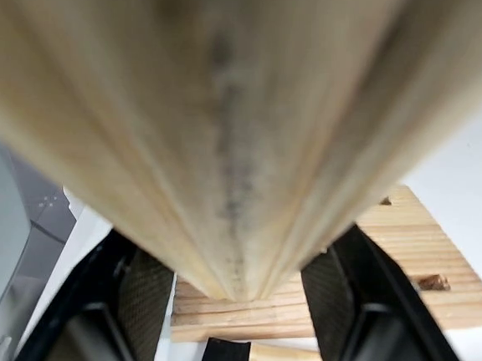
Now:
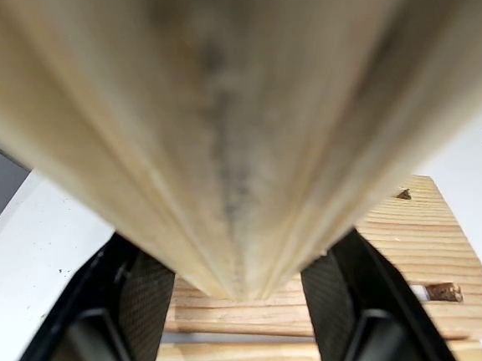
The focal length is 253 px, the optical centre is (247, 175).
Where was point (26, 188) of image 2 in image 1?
[66, 257]
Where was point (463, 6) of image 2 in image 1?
on the gripper
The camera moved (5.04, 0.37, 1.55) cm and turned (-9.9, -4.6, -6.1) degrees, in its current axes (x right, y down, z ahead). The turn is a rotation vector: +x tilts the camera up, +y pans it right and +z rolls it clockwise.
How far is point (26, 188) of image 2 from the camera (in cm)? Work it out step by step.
Same point in image 1: (66, 257)
Lens distortion: small
Corrected for the turn = (66, 257) rotated by (9.9, 4.6, 6.1) degrees = (96, 191)
Disparity in x = 96 − 26 = 70 px
Pixels from centre = 96 − 247 = -151 px
Depth = (focal length × move right − pixels from centre × move ahead) ÷ disparity = (253 × 5.04 − (-151) × 1.55) ÷ 70 = (1275.12 − (-234.05)) ÷ 70 = 1509.17 ÷ 70 = 21.6 cm
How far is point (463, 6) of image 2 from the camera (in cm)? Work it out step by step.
Same point in image 1: it moves with the camera, so can't triangulate
Depth ≈ 3.9 cm
